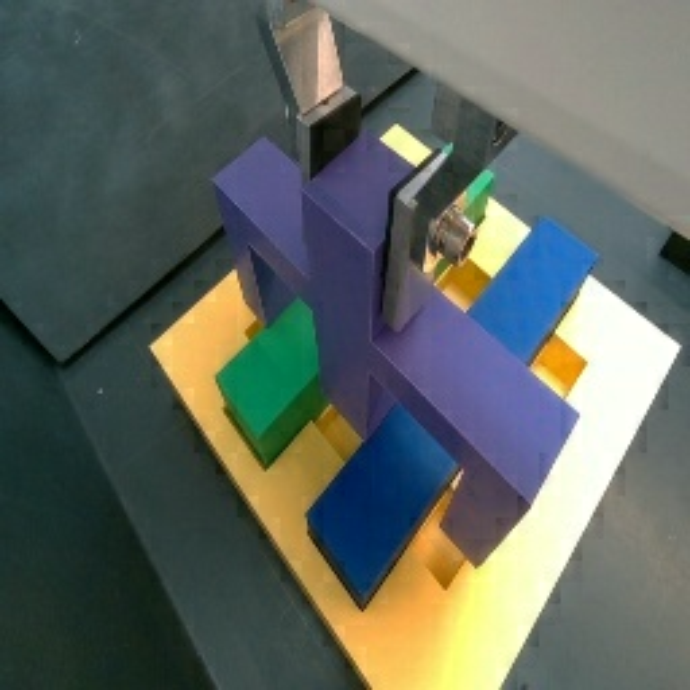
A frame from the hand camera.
Operator: I want to know how far point <370, 381> is from the camera.
a) 33.3 cm
b) 8.2 cm
c) 16.6 cm
d) 67.0 cm
Robot: c
Operator: How much is the distance from point <370, 381> to point <149, 486>?
a) 9.2 cm
b) 18.9 cm
Robot: b
Operator: What distance is there between point <481, 491> and point <227, 462>?
a) 32.1 cm
b) 9.4 cm
c) 21.3 cm
d) 14.1 cm
Robot: d
Operator: What's the camera's distance to point <483, 664>?
a) 18.6 cm
b) 12.1 cm
c) 7.8 cm
Robot: a
